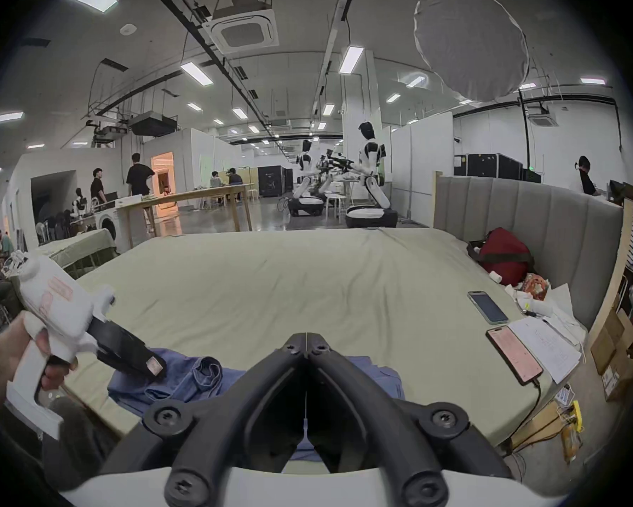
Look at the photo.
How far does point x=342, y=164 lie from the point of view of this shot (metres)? 2.30 metres
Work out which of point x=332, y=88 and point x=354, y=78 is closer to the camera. point x=354, y=78
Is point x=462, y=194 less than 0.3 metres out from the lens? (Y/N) N
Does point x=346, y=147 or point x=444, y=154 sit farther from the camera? point x=346, y=147
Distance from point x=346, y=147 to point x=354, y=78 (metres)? 2.35 metres
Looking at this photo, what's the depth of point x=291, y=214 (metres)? 3.91 metres
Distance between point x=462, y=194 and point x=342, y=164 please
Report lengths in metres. 1.72 metres
